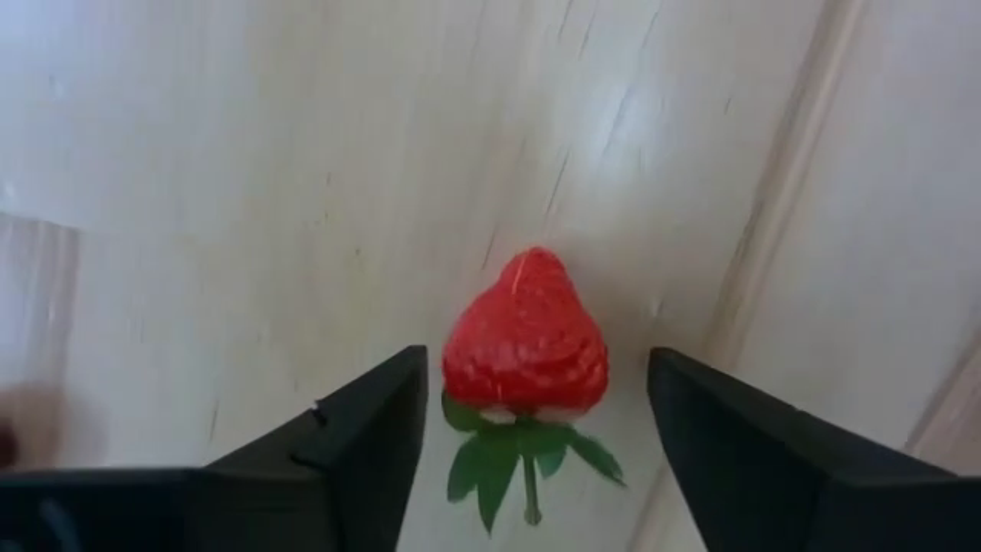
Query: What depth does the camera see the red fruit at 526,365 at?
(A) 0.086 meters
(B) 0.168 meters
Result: A
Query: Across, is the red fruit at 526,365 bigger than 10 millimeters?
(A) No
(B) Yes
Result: B
